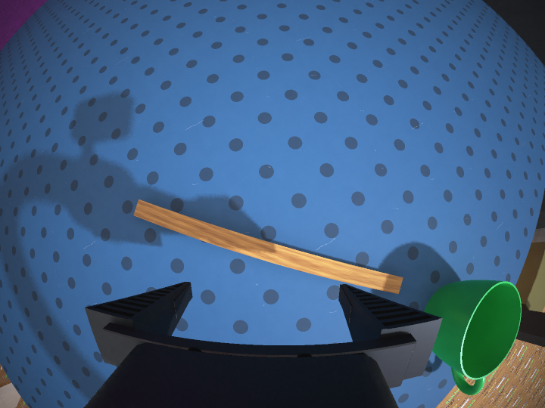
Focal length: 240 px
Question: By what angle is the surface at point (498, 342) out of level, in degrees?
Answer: Approximately 89 degrees

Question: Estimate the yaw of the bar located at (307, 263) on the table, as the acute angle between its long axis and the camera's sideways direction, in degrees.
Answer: Approximately 16 degrees

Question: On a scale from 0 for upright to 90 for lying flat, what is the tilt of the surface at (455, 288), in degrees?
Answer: Approximately 8 degrees

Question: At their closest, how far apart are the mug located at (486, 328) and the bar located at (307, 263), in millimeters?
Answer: Approximately 38 mm

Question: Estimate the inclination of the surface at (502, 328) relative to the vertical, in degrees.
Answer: Approximately 2 degrees

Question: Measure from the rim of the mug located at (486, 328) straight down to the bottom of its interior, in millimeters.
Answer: Approximately 61 mm

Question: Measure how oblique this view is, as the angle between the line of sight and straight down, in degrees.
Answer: Approximately 10 degrees

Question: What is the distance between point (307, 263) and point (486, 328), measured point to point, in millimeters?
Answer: Approximately 197 mm

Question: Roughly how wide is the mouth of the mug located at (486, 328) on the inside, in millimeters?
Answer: Approximately 79 mm

